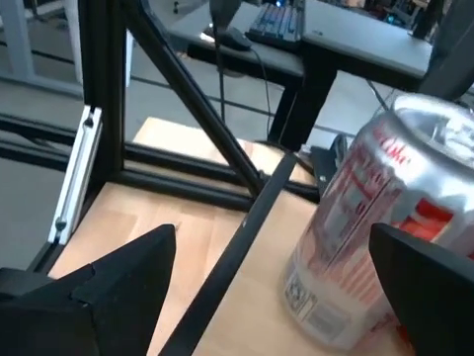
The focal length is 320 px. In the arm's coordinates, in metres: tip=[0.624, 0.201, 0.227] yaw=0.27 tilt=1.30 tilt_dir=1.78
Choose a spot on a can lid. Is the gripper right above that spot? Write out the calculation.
Can lid: pixel (473, 142)
Spot straight below the gripper: (229, 349)
Gap right in the picture: about 0.064 m
Gap up in the picture: about 0.025 m
Picture right, in the arm's axes = (cos(yaw), sin(yaw)) = (cos(0.27), sin(0.27)) = (0.964, 0.267)
Picture up, in the arm's axes = (-sin(yaw), cos(yaw)) = (-0.267, 0.964)
Move = gap right * picture right + gap up * picture up = 0.064 * (0.964, 0.267) + 0.025 * (-0.267, 0.964) = (0.055, 0.041) m
Target = tip + move = (0.624, 0.201) + (0.055, 0.041) = (0.679, 0.242) m
Distance to move = sqrt(0.055^2 + 0.041^2) = 0.069 m
Lined up (within 0.02 m)? 0.069 >= 0.02, so no
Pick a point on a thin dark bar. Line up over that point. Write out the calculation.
Thin dark bar: pixel (186, 335)
Spot straight below the gripper: (229, 349)
Gap right in the picture: about -0.023 m
Gap up in the picture: about -0.012 m (as if seen from straight overhead; perspective puts the point's pixel above the landing spot)
Picture right, in the arm's axes = (cos(yaw), sin(yaw)) = (cos(0.27), sin(0.27)) = (0.964, 0.267)
Picture up, in the arm's axes = (-sin(yaw), cos(yaw)) = (-0.267, 0.964)
Move = gap right * picture right + gap up * picture up = -0.023 * (0.964, 0.267) + (-0.012) * (-0.267, 0.964) = (-0.019, -0.018) m
Target = tip + move = (0.624, 0.201) + (-0.019, -0.018) = (0.605, 0.183) m
Distance to move = sqrt((-0.019)^2 + (-0.018)^2) = 0.026 m
Lined up before moving (within 0.02 m)? 0.026 >= 0.02, so no
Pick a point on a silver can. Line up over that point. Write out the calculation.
Silver can: pixel (436, 176)
Spot straight below the gripper: (229, 349)
Gap right in the picture: about 0.049 m
Gap up in the picture: about 0.012 m
Picture right, in the arm's axes = (cos(yaw), sin(yaw)) = (cos(0.27), sin(0.27)) = (0.964, 0.267)
Picture up, in the arm's axes = (-sin(yaw), cos(yaw)) = (-0.267, 0.964)
Move = gap right * picture right + gap up * picture up = 0.049 * (0.964, 0.267) + 0.012 * (-0.267, 0.964) = (0.044, 0.025) m
Target = tip + move = (0.624, 0.201) + (0.044, 0.025) = (0.668, 0.226) m
Distance to move = sqrt(0.044^2 + 0.025^2) = 0.051 m
Lined up before moving (within 0.02 m)? 0.051 >= 0.02, so no
